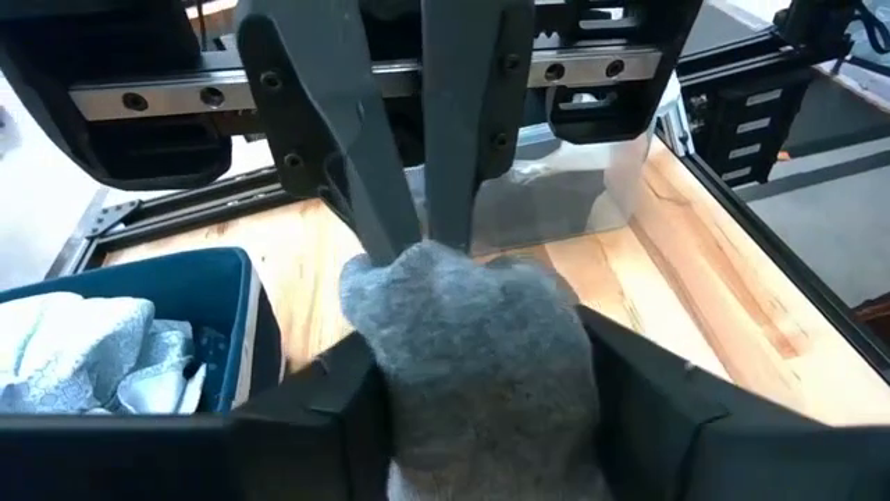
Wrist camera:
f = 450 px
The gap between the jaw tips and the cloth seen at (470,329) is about 3.3cm.
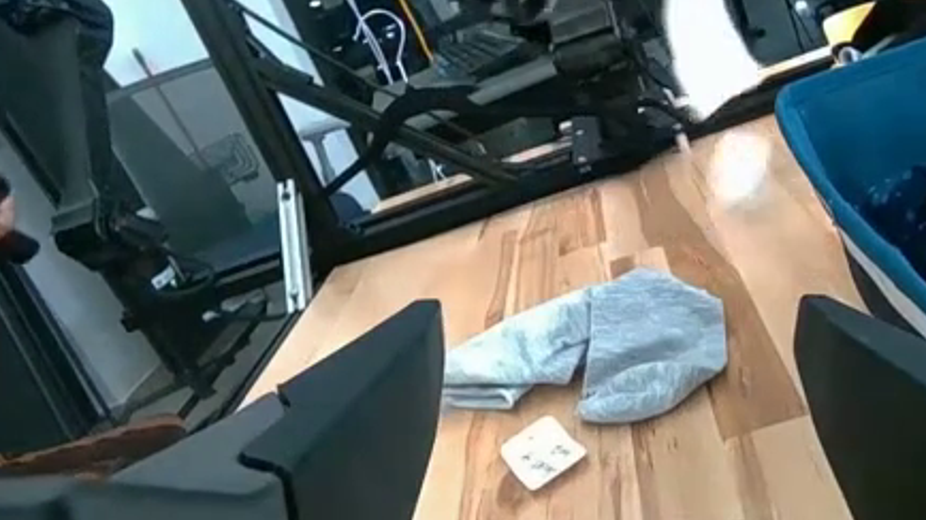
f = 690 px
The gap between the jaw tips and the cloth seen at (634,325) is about 31.7cm.
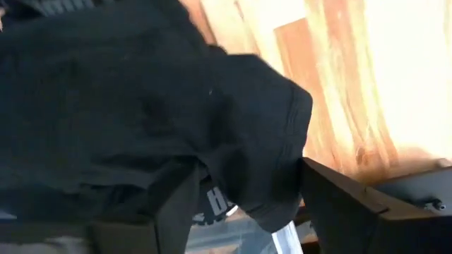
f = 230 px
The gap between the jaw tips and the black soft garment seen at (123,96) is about 11.7cm.
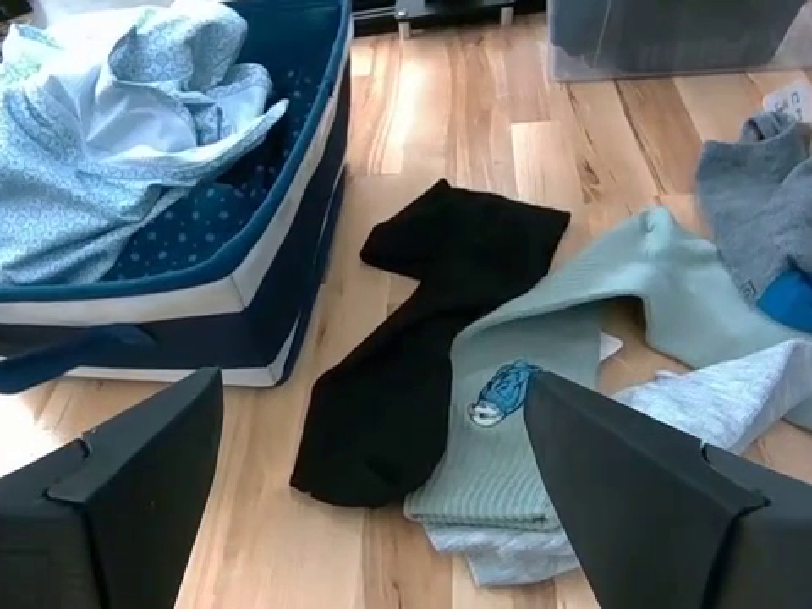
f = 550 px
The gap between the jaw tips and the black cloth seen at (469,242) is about 26.5cm.
